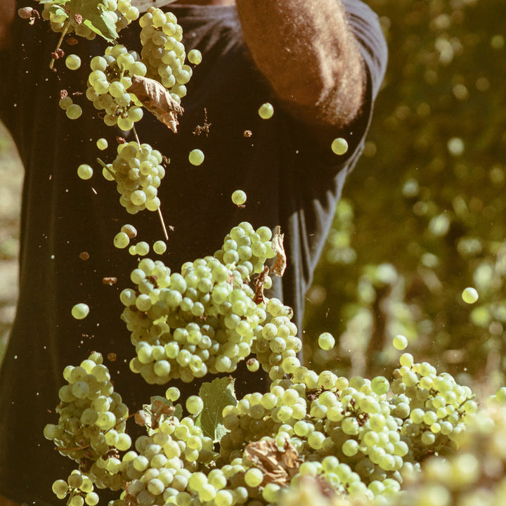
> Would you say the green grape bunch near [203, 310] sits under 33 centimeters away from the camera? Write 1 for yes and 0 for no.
0
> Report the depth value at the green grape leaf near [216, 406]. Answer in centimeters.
85.7 centimeters, roughly.
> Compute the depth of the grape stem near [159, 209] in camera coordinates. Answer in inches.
I'd say 34.8 inches.
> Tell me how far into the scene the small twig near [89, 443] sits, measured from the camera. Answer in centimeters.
Somewhere near 78.6 centimeters.
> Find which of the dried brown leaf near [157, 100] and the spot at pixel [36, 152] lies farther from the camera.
The spot at pixel [36, 152], I'd say.
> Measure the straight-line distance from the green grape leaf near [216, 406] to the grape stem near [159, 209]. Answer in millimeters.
Approximately 194 millimeters.
